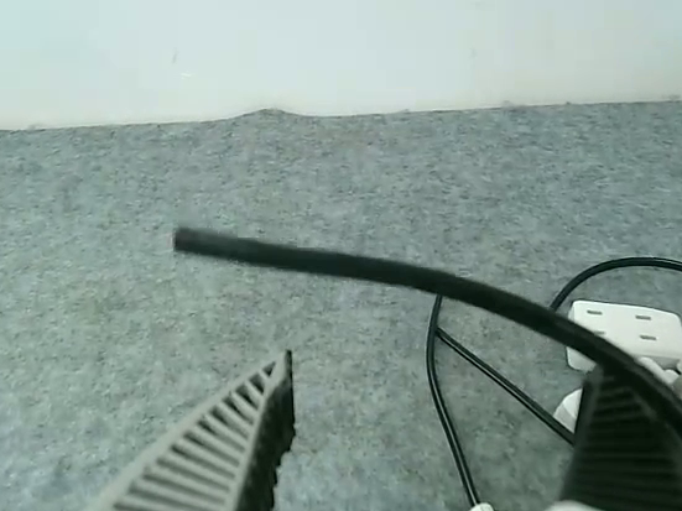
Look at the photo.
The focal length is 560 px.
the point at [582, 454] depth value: 0.085 m
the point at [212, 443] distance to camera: 0.094 m
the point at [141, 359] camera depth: 0.291 m
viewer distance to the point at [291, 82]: 0.429 m
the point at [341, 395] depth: 0.266 m
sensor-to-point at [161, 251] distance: 0.348 m
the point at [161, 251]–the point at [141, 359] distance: 0.080 m
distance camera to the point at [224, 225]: 0.359 m
